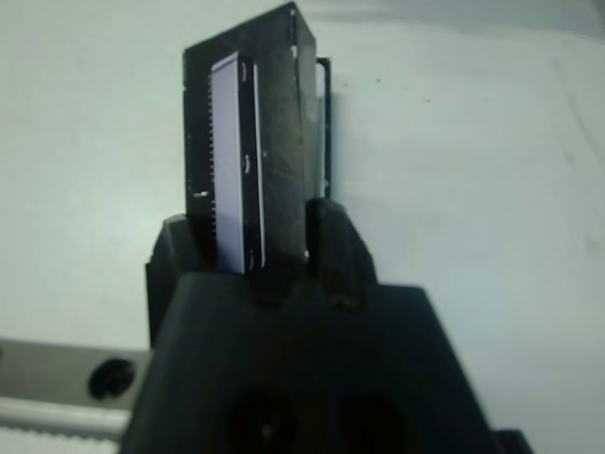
pixel column 388, row 154 observed depth (cm): 15.9
pixel column 546, row 268 distance to camera (cm): 14.0
distance from pixel column 522, row 305 to pixel column 431, row 108 (cm): 11.8
pixel column 91, row 103 camera depth (cm): 18.2
spatial distance pixel column 601, row 214 to pixel column 388, row 154 (cm): 12.1
pixel column 601, row 214 depth estimate (cm): 14.6
farther object (pixel column 431, row 108 | pixel column 522, row 305): pixel column 431, row 108
camera range to pixel column 159, row 76 (cm): 18.9
